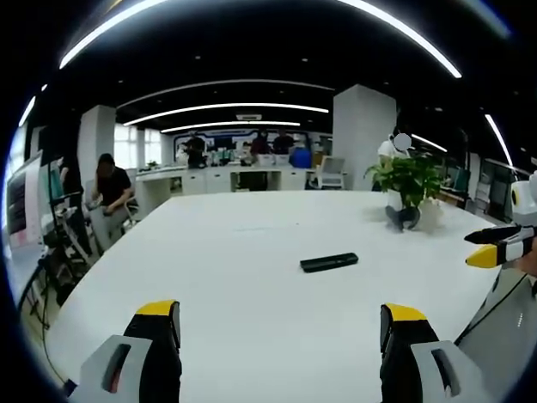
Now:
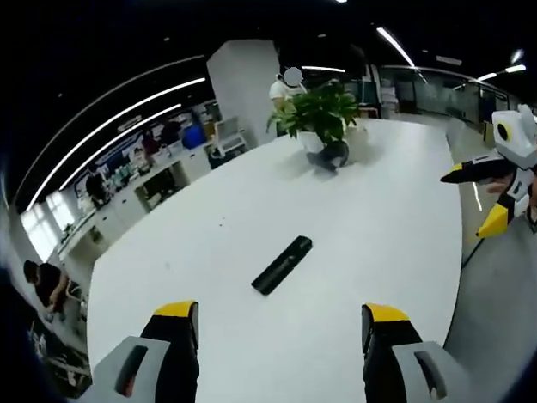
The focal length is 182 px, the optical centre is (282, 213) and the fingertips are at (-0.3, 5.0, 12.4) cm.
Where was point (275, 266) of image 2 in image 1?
[323, 260]
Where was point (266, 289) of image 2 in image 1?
[310, 269]
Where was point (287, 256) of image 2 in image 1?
[335, 259]
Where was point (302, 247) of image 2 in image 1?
[349, 260]
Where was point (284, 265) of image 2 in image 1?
[331, 263]
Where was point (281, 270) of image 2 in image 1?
[327, 264]
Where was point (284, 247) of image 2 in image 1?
[336, 254]
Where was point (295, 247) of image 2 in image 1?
[344, 257]
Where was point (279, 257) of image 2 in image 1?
[329, 257]
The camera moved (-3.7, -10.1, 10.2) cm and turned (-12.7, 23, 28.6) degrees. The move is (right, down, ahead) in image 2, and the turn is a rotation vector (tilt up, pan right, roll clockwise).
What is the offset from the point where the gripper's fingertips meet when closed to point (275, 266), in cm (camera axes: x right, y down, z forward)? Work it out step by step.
In image 1: (323, 260)
Lens distortion: small
With the camera's turn undone = (323, 260) rotated by (12.7, -23, -28.6) degrees = (258, 213)
Disparity in y = 213 - 266 = -53 px
Pixels from centre = 213 - 213 = 0 px
Depth = (focal length * move down - pixels from centre * move ahead) / disparity = (182 * (-10.1) - 0 * 10.2) / (-53) = (-1838.2 - 0) / (-53) = -1838.2 / (-53) = 34.7 cm
Right of the camera ~ -1.4 cm
Down from the camera ~ 10.3 cm
Offset = (right, down, depth) - fingertips = (-1.4, 10.3, 34.7) - (-0.3, 5.0, 12.4) = (-1.1, 5.3, 22.3) cm
Between the fingers? no
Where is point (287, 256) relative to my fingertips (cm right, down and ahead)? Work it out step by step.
In image 1: (335, 259)
Lens distortion: small
With the camera's turn undone = (335, 259) rotated by (12.7, -23, -28.6) degrees = (268, 206)
Disparity in y = 206 - 256 = -50 px
Pixels from centre = 206 - 213 = -7 px
Depth = (focal length * move down - pixels from centre * move ahead) / disparity = (182 * (-10.1) - (-7) * 10.2) / (-50) = (-1838.2 - (-71.4)) / (-50) = -1766.8 / (-50) = 35.3 cm
Right of the camera = (x - centre x) * depth / focal length = (287 - 282) * 35.3 / 182 = 1.0 cm
Down from the camera = (y - centre y) * depth / focal length = (256 - 213) * 35.3 / 182 = 8.3 cm
Offset = (right, down, depth) - fingertips = (1.0, 8.3, 35.3) - (-0.3, 5.0, 12.4) = (1.3, 3.3, 22.9) cm
Between the fingers? no
